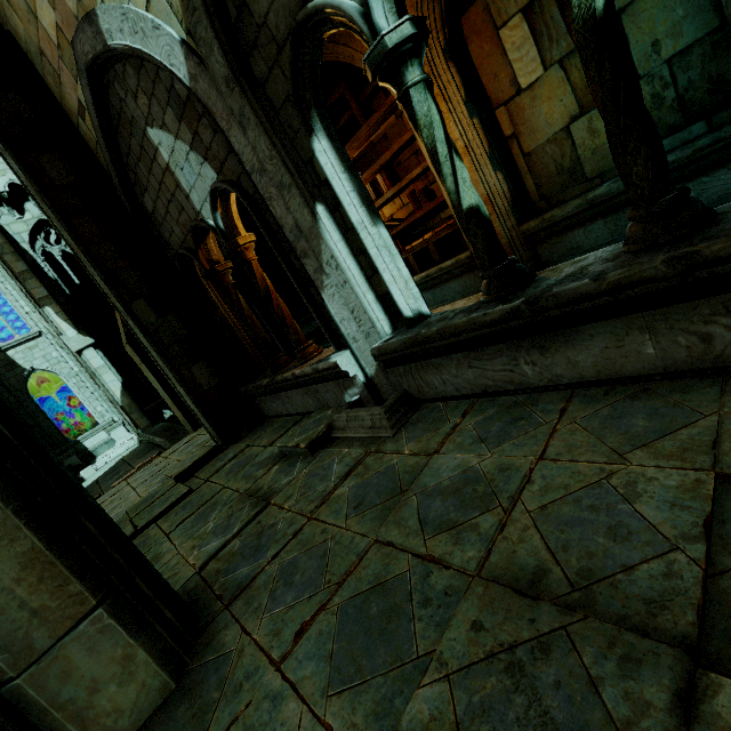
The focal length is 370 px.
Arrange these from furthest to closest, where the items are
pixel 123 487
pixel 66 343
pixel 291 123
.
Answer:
pixel 66 343, pixel 123 487, pixel 291 123

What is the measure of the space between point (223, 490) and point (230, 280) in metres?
3.08

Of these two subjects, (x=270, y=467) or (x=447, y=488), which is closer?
(x=447, y=488)

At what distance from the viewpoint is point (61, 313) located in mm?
16453

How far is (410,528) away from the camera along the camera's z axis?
2217 mm

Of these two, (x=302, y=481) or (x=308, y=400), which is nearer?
(x=302, y=481)

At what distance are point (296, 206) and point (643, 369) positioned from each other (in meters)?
3.13

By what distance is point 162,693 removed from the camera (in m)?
2.06

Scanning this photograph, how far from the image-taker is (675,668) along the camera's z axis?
1.08 metres

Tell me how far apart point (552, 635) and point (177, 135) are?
5600 mm

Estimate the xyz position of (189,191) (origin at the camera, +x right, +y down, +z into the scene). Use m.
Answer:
(-2.34, -2.31, 4.85)

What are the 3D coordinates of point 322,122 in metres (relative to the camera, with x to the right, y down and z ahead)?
(-0.35, -2.00, 3.02)

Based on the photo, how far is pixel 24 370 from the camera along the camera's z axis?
19688 millimetres

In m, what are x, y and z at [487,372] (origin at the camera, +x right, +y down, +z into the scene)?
(1.00, 0.06, 3.02)

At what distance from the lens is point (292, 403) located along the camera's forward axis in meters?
5.82

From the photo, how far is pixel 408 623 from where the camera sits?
1693mm

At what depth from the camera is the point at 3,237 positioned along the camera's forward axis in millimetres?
15688

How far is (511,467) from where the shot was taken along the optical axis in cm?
220

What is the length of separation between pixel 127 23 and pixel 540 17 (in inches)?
186

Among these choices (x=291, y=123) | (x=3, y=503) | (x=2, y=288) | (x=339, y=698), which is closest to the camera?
(x=339, y=698)

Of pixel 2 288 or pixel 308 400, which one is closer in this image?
pixel 308 400

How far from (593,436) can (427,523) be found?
3.57ft

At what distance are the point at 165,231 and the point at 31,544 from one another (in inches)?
212
